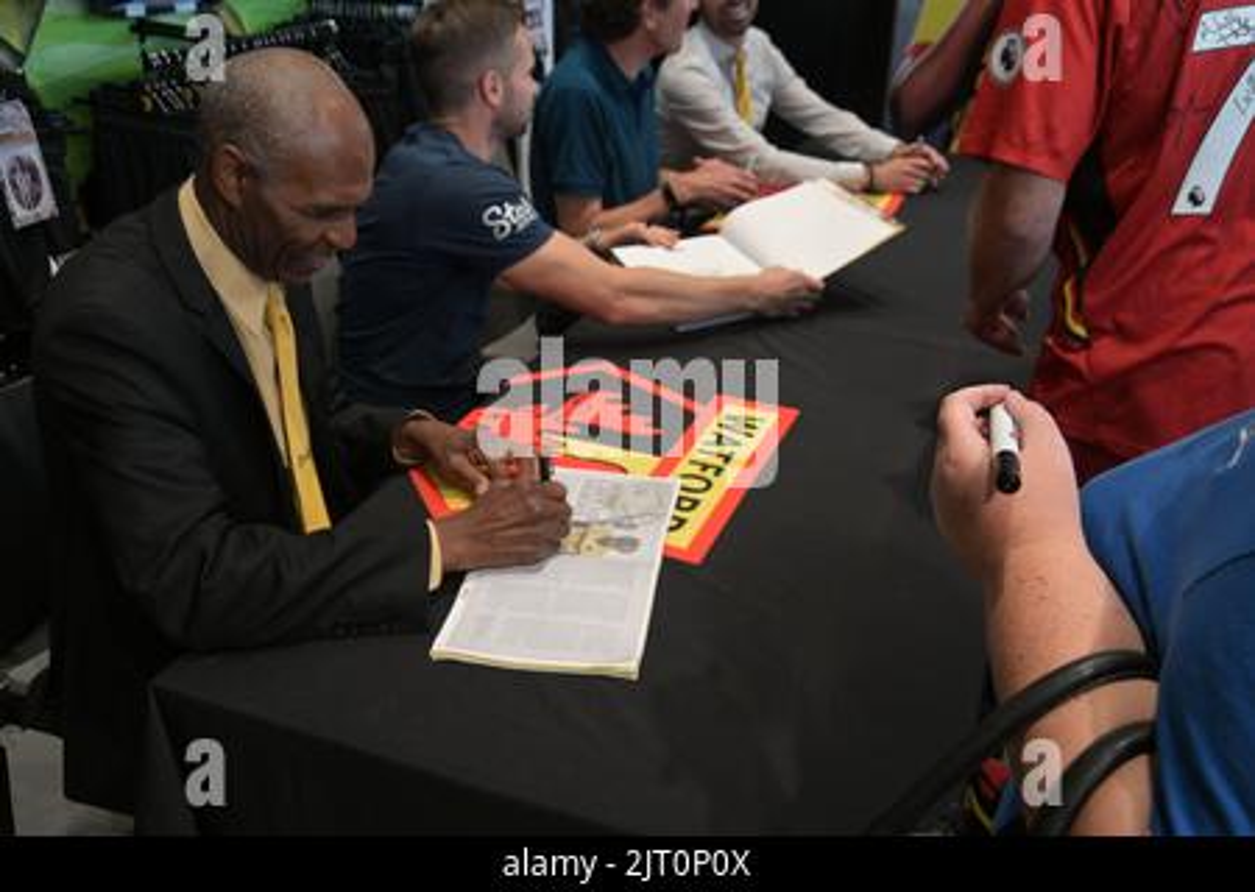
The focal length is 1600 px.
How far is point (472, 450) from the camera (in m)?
2.042
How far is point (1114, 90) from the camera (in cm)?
187.4
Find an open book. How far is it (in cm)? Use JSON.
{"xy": [779, 235], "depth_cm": 265.6}
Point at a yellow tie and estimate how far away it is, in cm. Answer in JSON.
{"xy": [294, 416], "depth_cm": 203.0}
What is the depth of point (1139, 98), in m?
1.864
